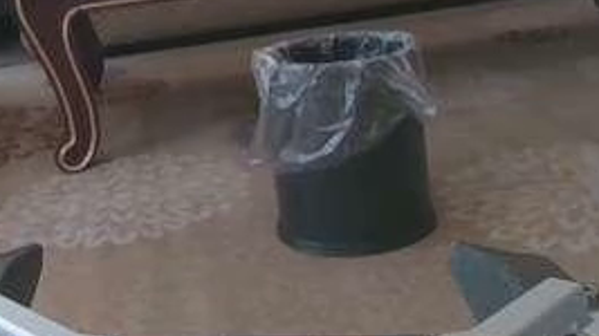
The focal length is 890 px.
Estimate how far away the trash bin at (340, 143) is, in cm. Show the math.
Real size ~ 22.6 cm
Edge pixels: (254, 143), (425, 143)
Size in pixels = 425 - 254 = 171 px
Distance from the camera = focal length * real size / size in pixels = 890 * 22.6 / 171 = 117.6 cm
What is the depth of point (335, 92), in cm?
112.5
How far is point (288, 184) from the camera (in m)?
1.194
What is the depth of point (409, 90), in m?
1.115
